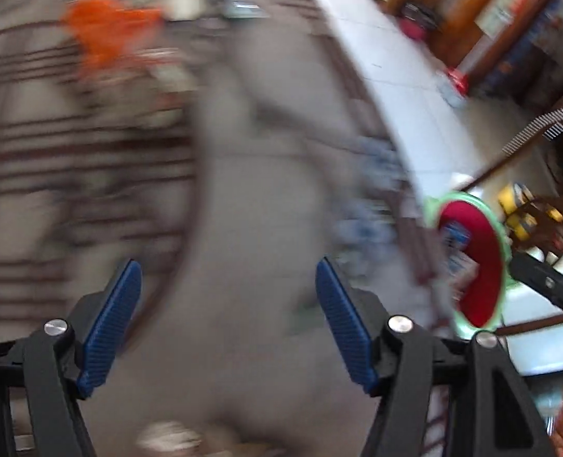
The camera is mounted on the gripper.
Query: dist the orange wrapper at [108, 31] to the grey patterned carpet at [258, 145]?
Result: 20 cm
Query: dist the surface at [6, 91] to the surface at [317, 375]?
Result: 42 cm
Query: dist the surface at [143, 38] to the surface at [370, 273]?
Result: 33 cm
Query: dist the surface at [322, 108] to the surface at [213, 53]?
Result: 14 cm
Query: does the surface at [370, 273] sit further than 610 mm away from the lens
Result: Nope
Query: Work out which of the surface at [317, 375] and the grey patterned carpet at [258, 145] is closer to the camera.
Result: The surface at [317, 375]
